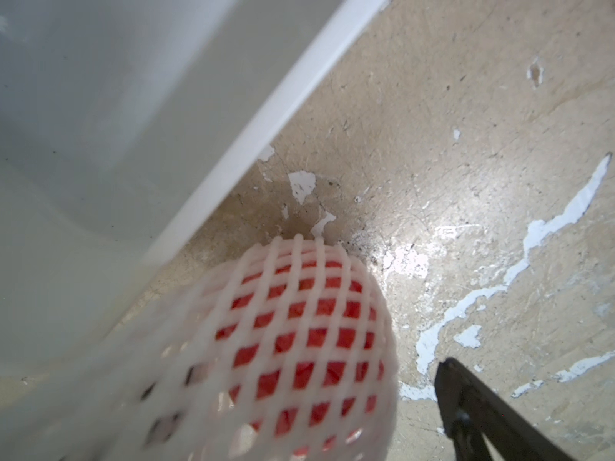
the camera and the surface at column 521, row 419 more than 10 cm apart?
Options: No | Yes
No
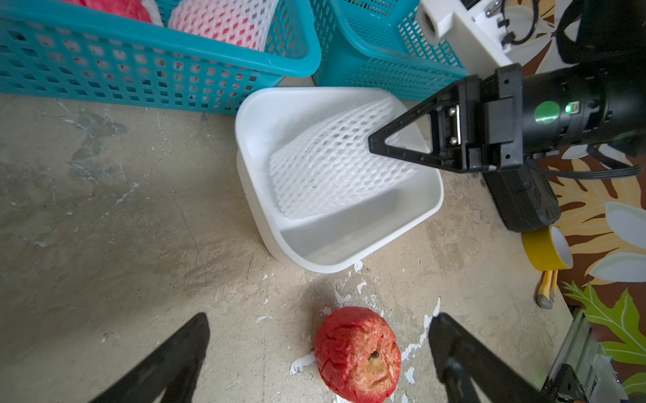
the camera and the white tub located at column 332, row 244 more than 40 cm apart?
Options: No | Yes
No
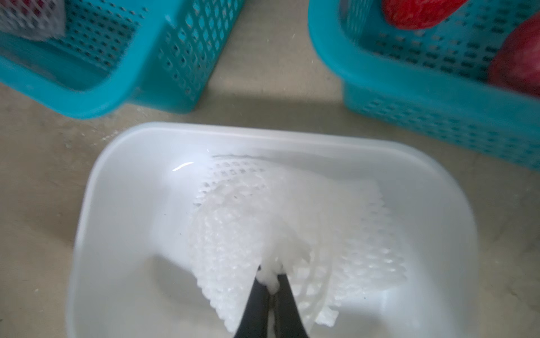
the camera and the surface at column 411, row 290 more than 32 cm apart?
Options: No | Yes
No
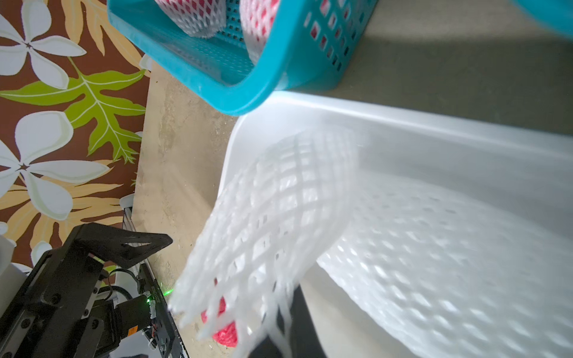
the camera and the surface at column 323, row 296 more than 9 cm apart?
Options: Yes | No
Yes
